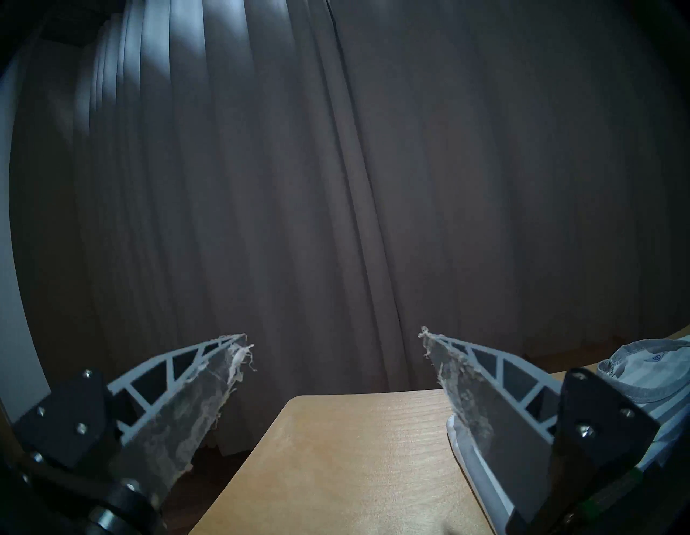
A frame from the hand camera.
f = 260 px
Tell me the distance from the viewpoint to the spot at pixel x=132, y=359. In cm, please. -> 128.6 centimetres
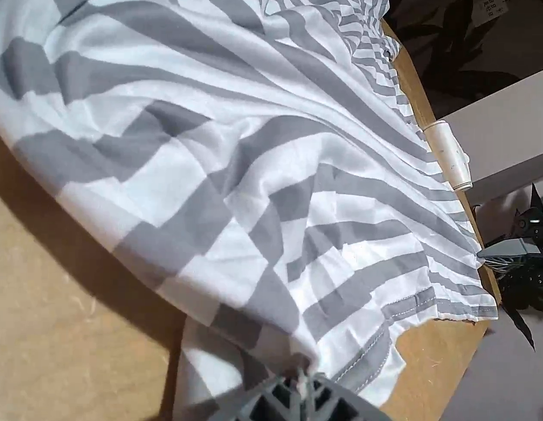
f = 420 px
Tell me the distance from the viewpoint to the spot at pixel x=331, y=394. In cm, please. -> 10.5 centimetres
